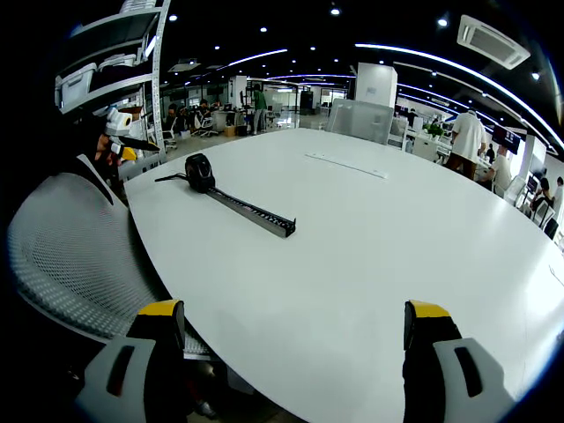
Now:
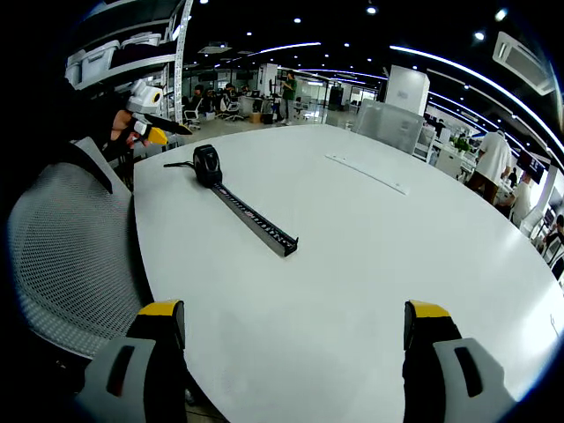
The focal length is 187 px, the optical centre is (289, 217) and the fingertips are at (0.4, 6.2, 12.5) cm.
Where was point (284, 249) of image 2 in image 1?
[284, 230]
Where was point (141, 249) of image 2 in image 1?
[147, 253]
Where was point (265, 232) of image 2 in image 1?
[265, 219]
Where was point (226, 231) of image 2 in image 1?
[227, 225]
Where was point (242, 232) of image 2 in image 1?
[242, 223]
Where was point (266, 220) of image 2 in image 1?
[264, 210]
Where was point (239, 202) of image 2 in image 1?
[235, 200]
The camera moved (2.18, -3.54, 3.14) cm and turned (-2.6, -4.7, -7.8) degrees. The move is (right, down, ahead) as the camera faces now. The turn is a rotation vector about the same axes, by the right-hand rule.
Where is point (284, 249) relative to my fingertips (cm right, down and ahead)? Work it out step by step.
Match in image 1: (284, 230)
Lens distortion: small
Corrected for the turn = (284, 230) rotated by (2.6, 4.7, 7.8) degrees = (298, 222)
Disparity in y = 222 - 249 = -27 px
Pixels from centre = 222 - 217 = 5 px
Depth = (focal length * move down - pixels from centre * move ahead) / disparity = (187 * (-3.54) - 5 * 3.14) / (-27) = (-661.98 - 15.7) / (-27) = -677.68 / (-27) = 25.1 cm
Right of the camera = (x - centre x) * depth / focal length = (284 - 289) * 25.1 / 187 = -0.7 cm
Down from the camera = (y - centre y) * depth / focal length = (249 - 217) * 25.1 / 187 = 4.3 cm
From the fingertips = (right, down, depth) - fingertips = (-0.7, 4.3, 25.1) - (0.4, 6.2, 12.5) = (-1.1, -1.9, 12.6) cm
Would the fingertips close on that exact spot? no
